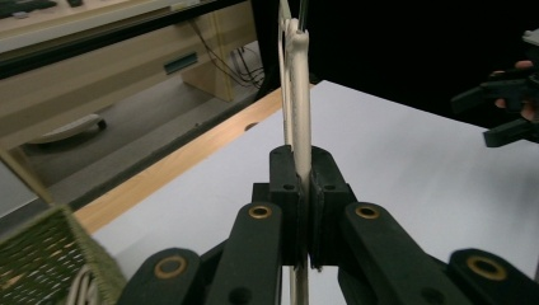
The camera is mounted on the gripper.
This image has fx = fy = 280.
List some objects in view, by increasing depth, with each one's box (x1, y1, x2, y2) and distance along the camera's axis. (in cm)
- green woven basket: [0, 205, 126, 305]; 32.1 cm
- wooden desk: [78, 81, 539, 305]; 45.4 cm
- wooden desk: [0, 1, 257, 202]; 115.5 cm

